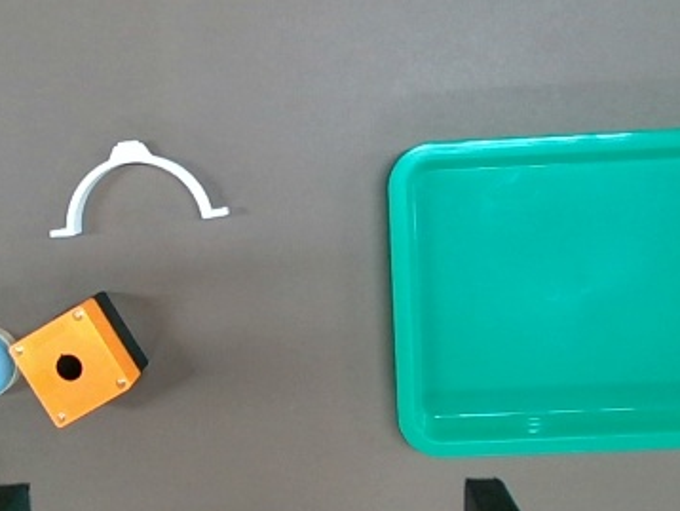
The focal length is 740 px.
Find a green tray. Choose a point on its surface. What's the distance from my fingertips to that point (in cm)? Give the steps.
Where the fingertips would meet: pixel (248, 494), depth ≈ 16.4 cm
Green tray: pixel (603, 289), depth ≈ 62.3 cm
Forward = object depth - fingertip depth = 62.3 - 16.4 = 45.9 cm
Right of the fingertips ≈ 27.1 cm
Down from the fingertips ≈ -0.7 cm
Distance = √(forward² + right² + down²) = √(45.9² + 27.1² + (-0.7)²) = 53.3 cm
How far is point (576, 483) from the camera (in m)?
0.643
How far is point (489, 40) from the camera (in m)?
0.603
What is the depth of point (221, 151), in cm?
62.3
